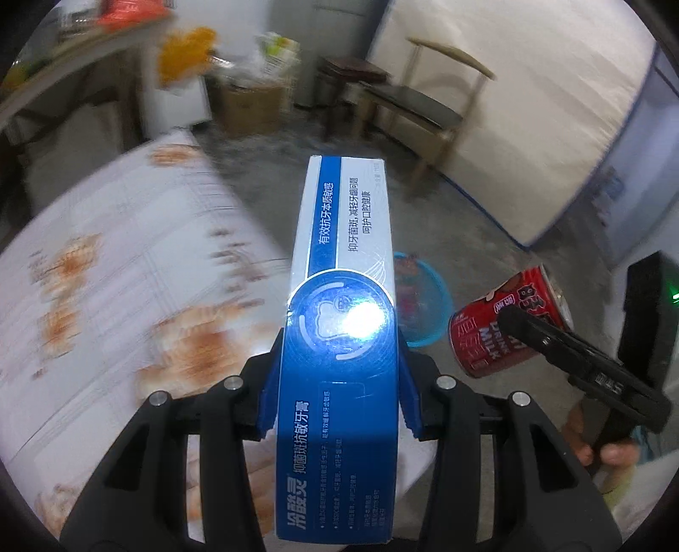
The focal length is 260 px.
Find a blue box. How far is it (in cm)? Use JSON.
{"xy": [338, 395], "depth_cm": 8.8}
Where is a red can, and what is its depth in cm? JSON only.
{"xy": [484, 351], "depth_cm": 15.5}
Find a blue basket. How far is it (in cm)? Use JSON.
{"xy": [435, 303], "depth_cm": 62.4}
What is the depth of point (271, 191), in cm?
100.2
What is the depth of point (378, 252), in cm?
11.7
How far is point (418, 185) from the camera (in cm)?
123.4
